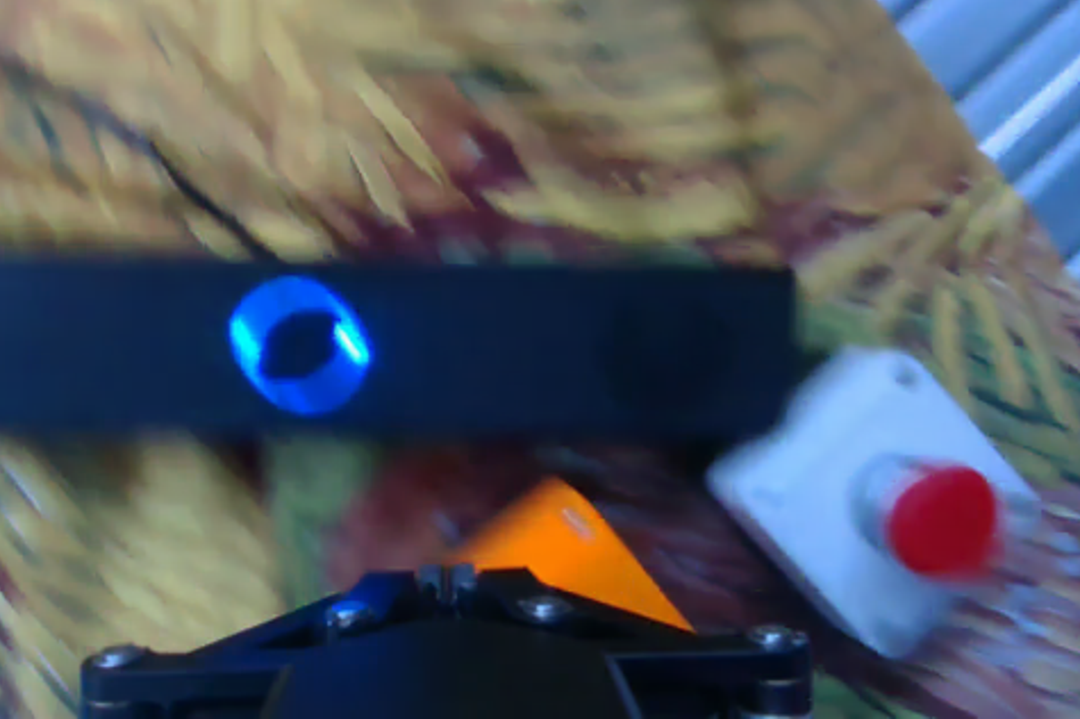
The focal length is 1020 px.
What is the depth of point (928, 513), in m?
0.308
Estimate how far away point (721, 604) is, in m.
0.381
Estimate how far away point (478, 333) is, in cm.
32.3
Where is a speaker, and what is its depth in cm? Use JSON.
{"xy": [28, 344], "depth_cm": 31.1}
